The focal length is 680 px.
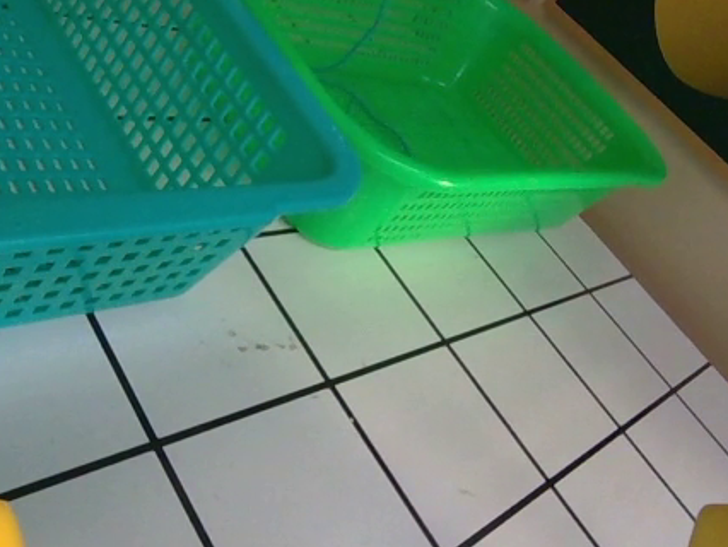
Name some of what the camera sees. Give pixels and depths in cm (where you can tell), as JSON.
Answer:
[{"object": "green basket", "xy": [552, 134], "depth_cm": 62.4}, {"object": "thin blue wire", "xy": [373, 28]}]

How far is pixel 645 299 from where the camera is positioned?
0.61 m

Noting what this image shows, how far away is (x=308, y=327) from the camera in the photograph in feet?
1.19

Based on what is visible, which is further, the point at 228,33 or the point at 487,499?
the point at 487,499

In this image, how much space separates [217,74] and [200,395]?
0.497 ft

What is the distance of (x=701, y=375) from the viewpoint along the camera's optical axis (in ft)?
1.86

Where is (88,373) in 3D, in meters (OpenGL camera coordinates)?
(-0.114, -0.041, -0.275)

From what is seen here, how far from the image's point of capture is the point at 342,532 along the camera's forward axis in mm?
289

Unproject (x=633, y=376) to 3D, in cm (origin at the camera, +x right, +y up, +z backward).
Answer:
(20.0, -7.7, -50.6)

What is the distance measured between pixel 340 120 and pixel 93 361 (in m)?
0.16

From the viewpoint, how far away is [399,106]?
59.1 cm

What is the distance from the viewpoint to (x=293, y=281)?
0.38 meters

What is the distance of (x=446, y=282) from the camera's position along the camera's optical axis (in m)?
0.46

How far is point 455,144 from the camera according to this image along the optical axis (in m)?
0.60

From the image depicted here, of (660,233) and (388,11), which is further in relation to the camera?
(660,233)

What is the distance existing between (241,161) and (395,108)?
0.995 ft

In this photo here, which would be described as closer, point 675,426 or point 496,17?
point 675,426

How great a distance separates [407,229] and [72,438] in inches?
9.39
